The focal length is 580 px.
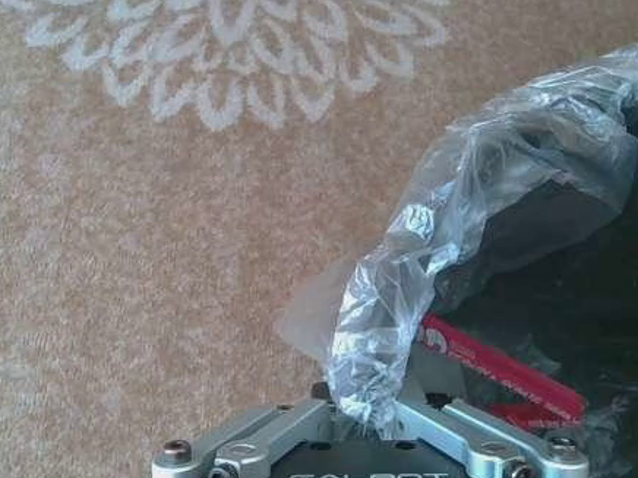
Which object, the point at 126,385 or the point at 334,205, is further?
the point at 334,205

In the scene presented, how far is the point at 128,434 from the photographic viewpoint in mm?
398

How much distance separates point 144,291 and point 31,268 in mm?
87

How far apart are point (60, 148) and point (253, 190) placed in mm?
161

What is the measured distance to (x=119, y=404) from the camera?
1.329 feet

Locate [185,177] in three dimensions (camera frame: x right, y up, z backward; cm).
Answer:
(-11.0, 5.0, -47.5)

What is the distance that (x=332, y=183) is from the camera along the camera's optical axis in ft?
1.597

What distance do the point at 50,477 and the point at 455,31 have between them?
0.511 m

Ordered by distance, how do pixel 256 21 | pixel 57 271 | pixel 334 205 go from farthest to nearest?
pixel 256 21 > pixel 334 205 > pixel 57 271

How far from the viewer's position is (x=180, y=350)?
42.4cm

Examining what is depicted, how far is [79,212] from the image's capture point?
454 millimetres

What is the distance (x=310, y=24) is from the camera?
546mm

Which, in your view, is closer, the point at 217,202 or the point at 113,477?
the point at 113,477

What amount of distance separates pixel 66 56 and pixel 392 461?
0.485m

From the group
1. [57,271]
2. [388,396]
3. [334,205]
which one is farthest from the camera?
[334,205]

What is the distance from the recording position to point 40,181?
1.510 feet

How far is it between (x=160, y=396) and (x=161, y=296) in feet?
0.247

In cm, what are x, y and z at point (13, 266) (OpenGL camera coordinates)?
(-23.1, -2.1, -43.3)

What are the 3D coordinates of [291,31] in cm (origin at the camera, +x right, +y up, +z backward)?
(-2.5, 19.2, -54.0)

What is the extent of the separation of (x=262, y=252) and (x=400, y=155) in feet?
0.488

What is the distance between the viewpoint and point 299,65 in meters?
0.527

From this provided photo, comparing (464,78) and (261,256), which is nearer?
(261,256)

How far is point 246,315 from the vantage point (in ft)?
1.437
